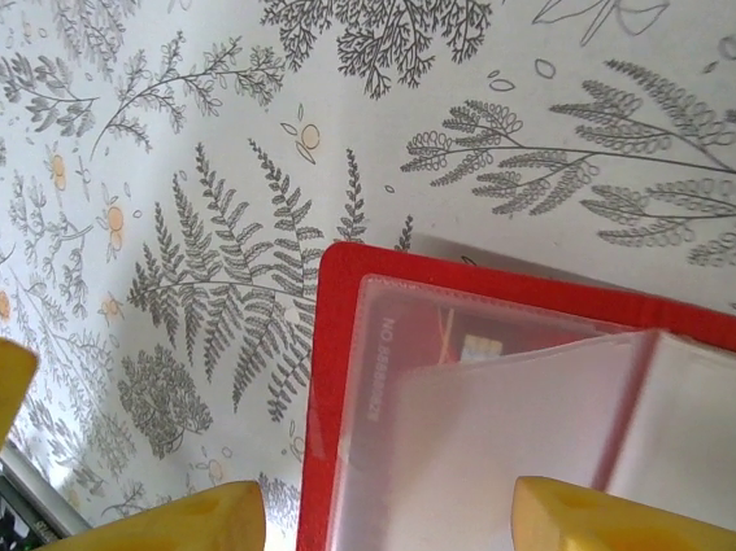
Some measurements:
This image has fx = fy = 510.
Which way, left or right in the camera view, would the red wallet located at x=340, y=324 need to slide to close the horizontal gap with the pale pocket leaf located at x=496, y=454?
Right

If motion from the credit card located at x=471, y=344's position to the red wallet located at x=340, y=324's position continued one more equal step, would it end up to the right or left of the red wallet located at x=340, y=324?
Left

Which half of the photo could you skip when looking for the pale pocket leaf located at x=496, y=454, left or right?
Left

